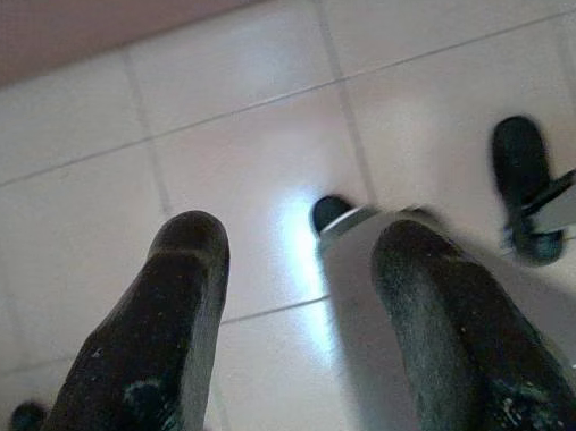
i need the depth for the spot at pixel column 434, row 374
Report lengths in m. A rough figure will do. That's 0.08 m.
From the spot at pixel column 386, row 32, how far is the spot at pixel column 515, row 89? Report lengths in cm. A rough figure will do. Estimated: 19 cm.
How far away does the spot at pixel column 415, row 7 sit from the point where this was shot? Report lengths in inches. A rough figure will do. It's about 25 in away.
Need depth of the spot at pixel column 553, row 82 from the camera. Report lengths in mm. Its depth is about 626 mm.
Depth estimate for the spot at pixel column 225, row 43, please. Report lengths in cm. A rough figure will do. Estimated at 64 cm.
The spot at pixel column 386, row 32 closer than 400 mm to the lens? No.
